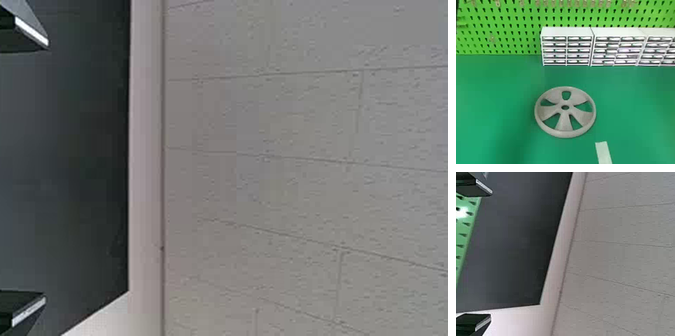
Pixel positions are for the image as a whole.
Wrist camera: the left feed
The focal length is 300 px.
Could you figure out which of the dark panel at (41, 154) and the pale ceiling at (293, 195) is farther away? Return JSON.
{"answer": "pale ceiling"}

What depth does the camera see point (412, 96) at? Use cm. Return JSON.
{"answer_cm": 93.4}

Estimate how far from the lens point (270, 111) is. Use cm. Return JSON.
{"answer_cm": 112.9}

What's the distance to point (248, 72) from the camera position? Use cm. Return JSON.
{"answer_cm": 114.7}

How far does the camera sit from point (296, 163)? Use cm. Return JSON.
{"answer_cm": 111.3}

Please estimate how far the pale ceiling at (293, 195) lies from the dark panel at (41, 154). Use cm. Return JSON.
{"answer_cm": 84.9}

